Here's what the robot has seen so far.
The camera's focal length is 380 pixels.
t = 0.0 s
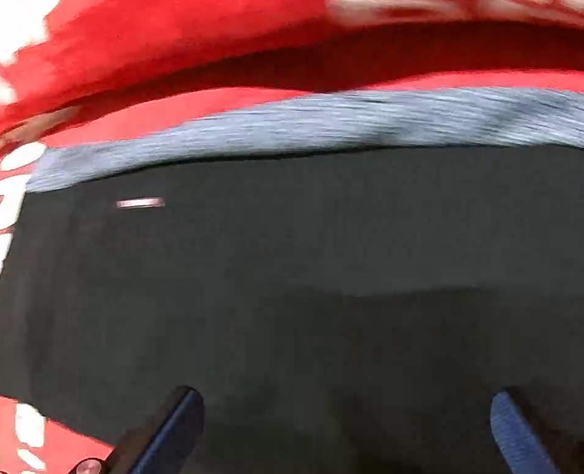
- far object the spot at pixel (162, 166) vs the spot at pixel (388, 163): the spot at pixel (162, 166)
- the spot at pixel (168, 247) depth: 235 millimeters
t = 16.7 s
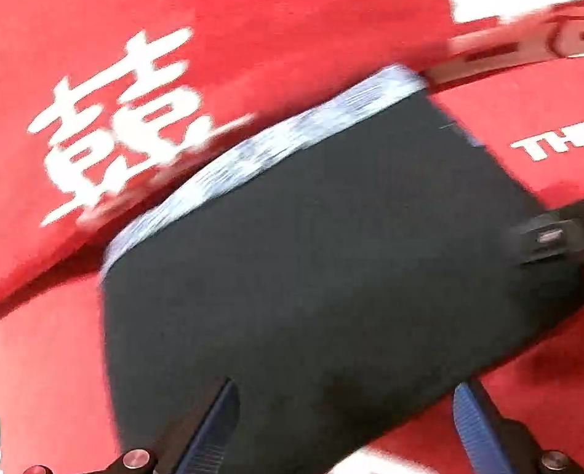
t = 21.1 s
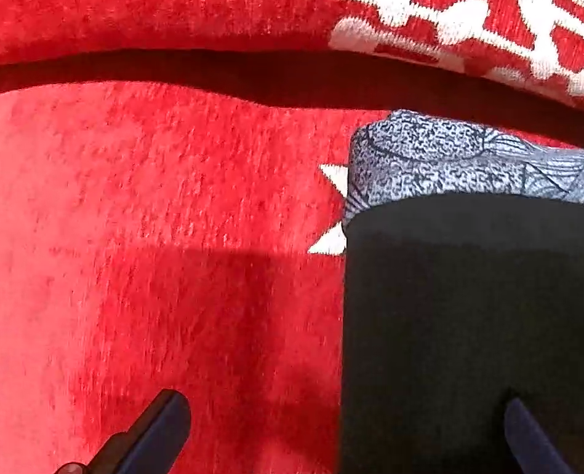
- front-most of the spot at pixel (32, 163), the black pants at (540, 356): the black pants at (540, 356)
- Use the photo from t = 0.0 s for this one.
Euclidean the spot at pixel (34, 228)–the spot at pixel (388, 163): 347 millimeters
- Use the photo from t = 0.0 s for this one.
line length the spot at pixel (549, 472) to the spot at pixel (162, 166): 285 millimeters
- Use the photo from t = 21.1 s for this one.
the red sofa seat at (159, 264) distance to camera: 216 millimeters
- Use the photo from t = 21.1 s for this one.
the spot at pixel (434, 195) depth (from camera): 144 millimeters
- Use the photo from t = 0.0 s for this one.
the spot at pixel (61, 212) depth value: 310 millimeters
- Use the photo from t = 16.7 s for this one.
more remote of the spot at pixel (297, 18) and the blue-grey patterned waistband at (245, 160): the blue-grey patterned waistband at (245, 160)
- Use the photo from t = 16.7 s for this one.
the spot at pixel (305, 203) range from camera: 261 millimeters
